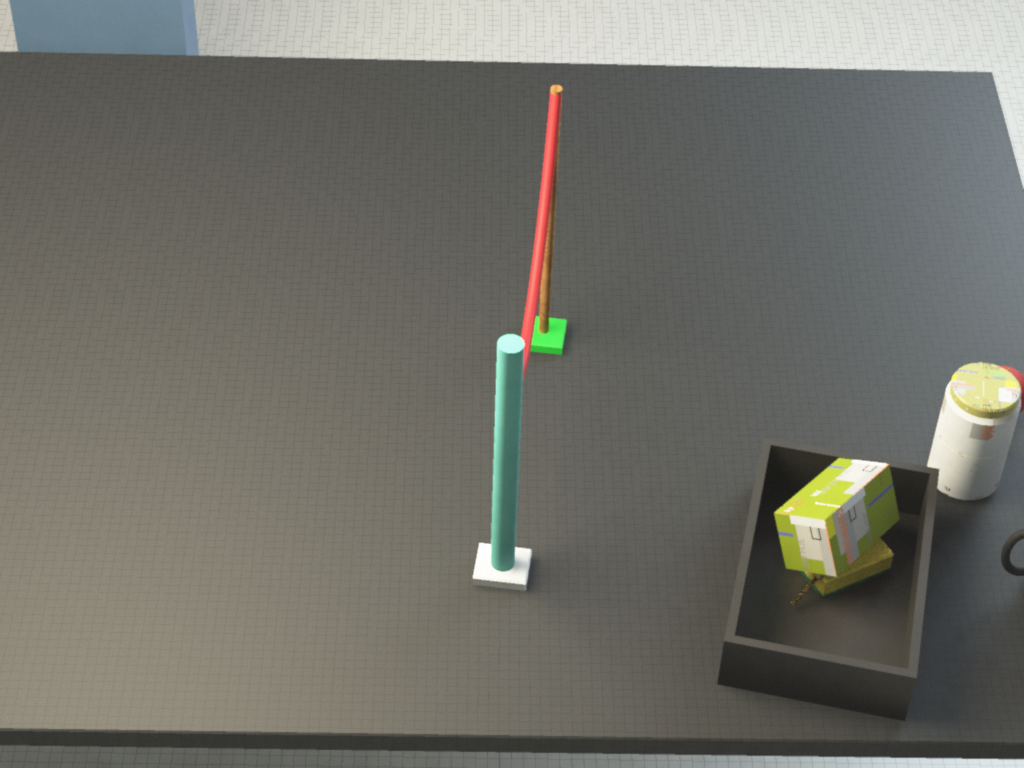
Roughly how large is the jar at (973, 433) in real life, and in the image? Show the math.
Real span ≈ 16.4 cm
Edges: (958, 498), (991, 364)
Span in the image = sqrt((991 - 958)^2 + (498 - 364)^2) = 138 px
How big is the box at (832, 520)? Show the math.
Real span ≈ 15.5 cm
Edges: (785, 561), (890, 472)
Span in the image = sqrt((890 - 785)^2 + (561 - 472)^2) = 138 px
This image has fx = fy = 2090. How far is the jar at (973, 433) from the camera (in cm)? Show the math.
Distance from the camera = focal length * real span / span in the image = 2090 * 16.4 / 138 = 248.4 cm
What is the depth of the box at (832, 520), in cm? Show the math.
Distance from the camera = focal length * real span / span in the image = 2090 * 15.5 / 138 = 234.7 cm
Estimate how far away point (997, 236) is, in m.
2.756
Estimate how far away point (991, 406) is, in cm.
232.2
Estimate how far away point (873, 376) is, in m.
2.565
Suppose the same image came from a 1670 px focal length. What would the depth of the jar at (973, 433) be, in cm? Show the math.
Distance from the camera = focal length * real span / span in the image = 1670 * 16.4 / 138 = 198.5 cm
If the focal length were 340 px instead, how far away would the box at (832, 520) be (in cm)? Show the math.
Distance from the camera = focal length * real span / span in the image = 340 * 15.5 / 138 = 38.2 cm
